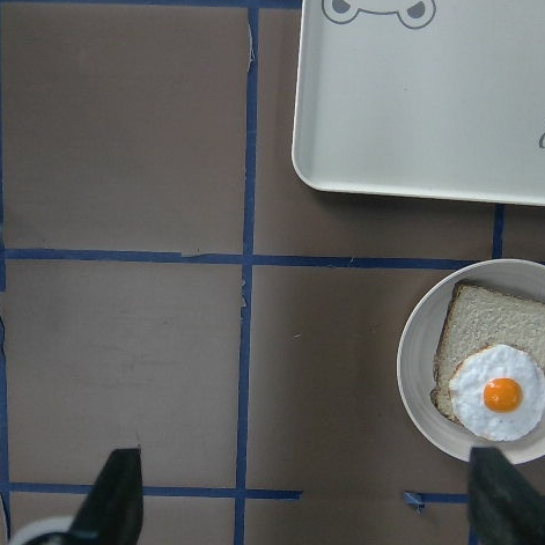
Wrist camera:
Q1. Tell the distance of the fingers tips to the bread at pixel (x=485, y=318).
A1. 0.397 m.

